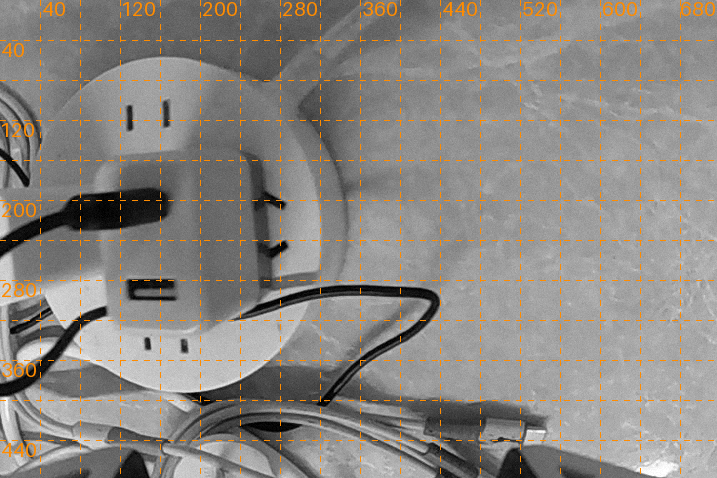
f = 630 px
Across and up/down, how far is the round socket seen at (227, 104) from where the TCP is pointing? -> left 2.4 centimetres, up 1.6 centimetres
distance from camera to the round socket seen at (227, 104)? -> ~17.3 centimetres
